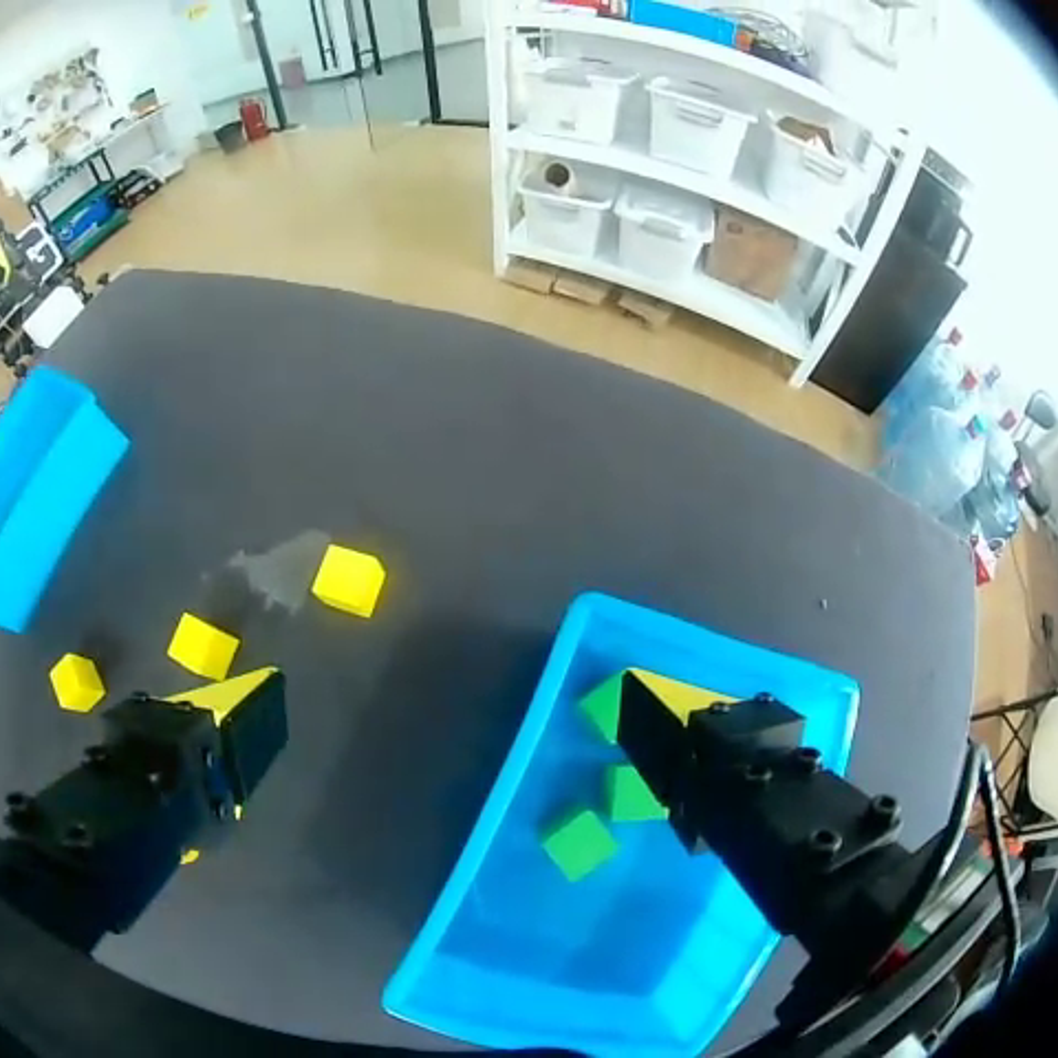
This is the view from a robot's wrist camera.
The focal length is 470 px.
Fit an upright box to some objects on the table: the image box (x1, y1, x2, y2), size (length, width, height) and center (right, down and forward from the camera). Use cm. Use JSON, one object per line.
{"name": "yellow cube", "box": [311, 544, 386, 617], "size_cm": [3.4, 3.4, 2.9], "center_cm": [-10.1, 3.4, 25.6]}

